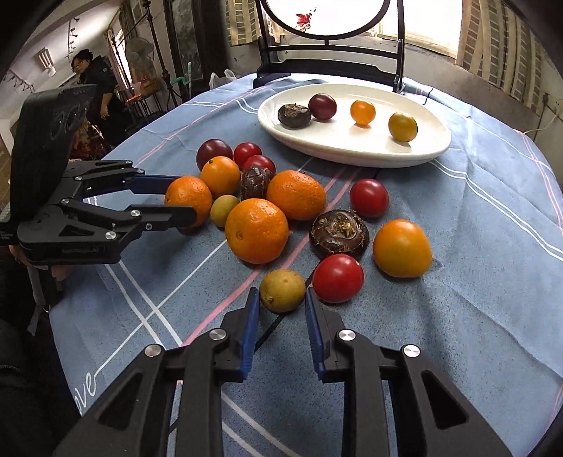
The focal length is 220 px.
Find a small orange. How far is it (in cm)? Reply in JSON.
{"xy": [299, 195], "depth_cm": 14.5}
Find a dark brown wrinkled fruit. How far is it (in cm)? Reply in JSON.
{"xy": [339, 230], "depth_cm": 13.8}
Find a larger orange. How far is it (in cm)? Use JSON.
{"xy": [257, 230], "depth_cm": 12.8}
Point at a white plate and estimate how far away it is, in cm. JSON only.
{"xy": [335, 140], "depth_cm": 23.1}
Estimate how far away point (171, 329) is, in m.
0.123
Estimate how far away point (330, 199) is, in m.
0.183
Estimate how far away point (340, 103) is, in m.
0.300
